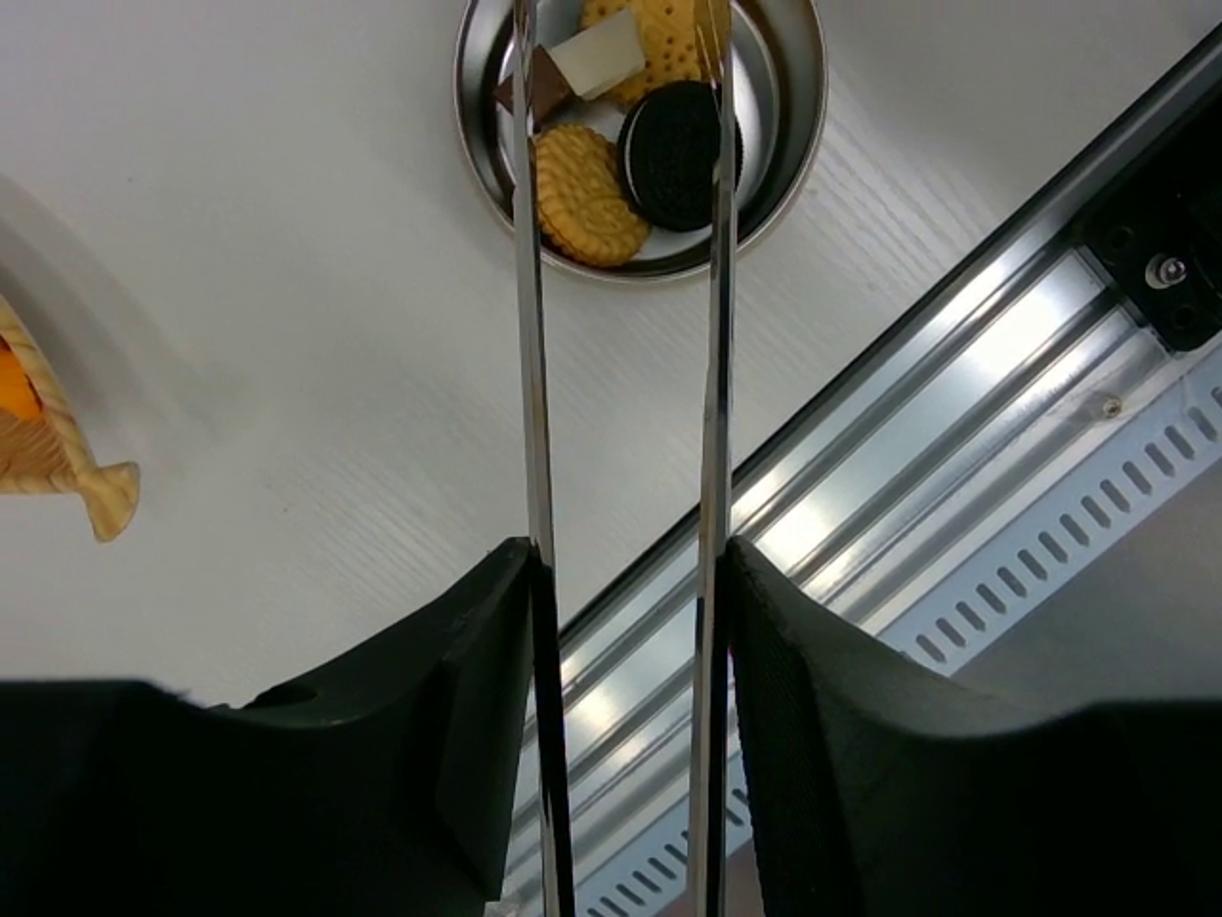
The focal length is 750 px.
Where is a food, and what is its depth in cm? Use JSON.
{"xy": [587, 218], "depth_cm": 23.6}
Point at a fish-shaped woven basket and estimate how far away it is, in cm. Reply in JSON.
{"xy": [44, 453], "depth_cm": 26.6}
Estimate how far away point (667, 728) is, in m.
0.338
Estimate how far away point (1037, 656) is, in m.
0.330
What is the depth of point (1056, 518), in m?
0.312
